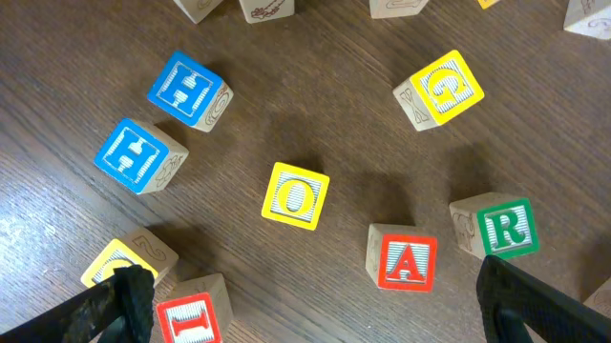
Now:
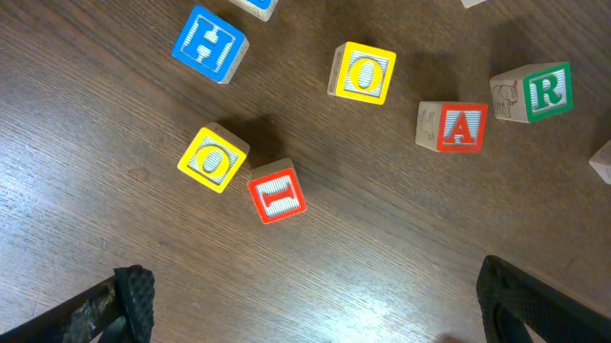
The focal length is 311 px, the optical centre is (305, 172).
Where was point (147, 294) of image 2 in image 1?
on the gripper
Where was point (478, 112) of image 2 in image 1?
[427, 246]
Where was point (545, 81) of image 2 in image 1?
[503, 217]
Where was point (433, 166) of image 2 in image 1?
[387, 297]
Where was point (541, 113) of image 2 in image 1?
[503, 253]
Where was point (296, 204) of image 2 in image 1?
[210, 335]
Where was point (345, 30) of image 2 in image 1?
[288, 144]
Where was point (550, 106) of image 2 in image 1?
[512, 245]
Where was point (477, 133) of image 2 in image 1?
[427, 270]
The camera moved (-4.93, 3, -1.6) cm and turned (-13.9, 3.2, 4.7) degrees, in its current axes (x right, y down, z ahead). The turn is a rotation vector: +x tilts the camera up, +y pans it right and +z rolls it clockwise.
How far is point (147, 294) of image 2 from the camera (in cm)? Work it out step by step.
In image 1: it moves with the camera, so can't triangulate
Depth ≈ 9.2 cm
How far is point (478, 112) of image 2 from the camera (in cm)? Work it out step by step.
In image 1: (427, 246)
Lens distortion: small
With the camera's turn undone = (427, 246) rotated by (13.9, -3.2, -4.7) degrees = (407, 160)
Disparity in x = 407 − 478 = -71 px
Pixels from centre = 407 − 305 = 102 px
Depth = (focal length × move right − pixels from centre × move ahead) ÷ disparity = (311 × (-4.93) − 102 × (-1.6)) ÷ (-71) = (-1533.23 − (-163.2)) ÷ (-71) = -1370.03 ÷ (-71) = 19.3 cm
